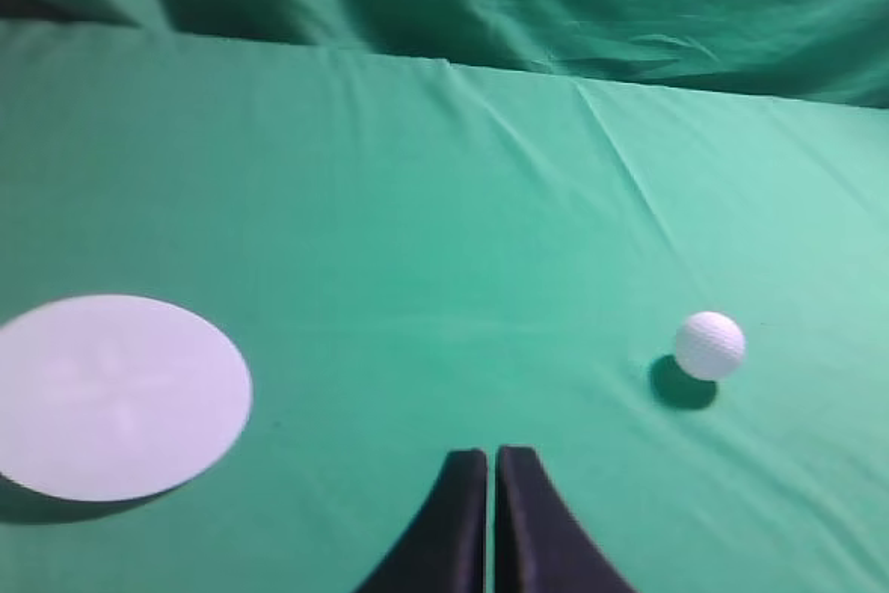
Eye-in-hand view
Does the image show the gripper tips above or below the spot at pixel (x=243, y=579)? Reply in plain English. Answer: In the image, the gripper tips are above the spot at pixel (x=243, y=579).
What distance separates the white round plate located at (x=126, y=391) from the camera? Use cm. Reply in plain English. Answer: It's roughly 35 centimetres from the lens.
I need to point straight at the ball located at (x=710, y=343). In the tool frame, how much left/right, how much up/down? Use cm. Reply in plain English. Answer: Move the gripper 13 centimetres right and 10 centimetres down.
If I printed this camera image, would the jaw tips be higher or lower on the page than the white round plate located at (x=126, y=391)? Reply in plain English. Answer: In the camera image, the jaw tips appear lower than the white round plate located at (x=126, y=391).
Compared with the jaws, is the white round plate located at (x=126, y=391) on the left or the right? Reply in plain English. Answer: Left, I think.
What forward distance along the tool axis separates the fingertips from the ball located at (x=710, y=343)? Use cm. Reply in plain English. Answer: 29 centimetres.
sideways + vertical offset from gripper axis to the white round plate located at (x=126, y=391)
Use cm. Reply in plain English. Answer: Shift 17 centimetres left and 9 centimetres down.
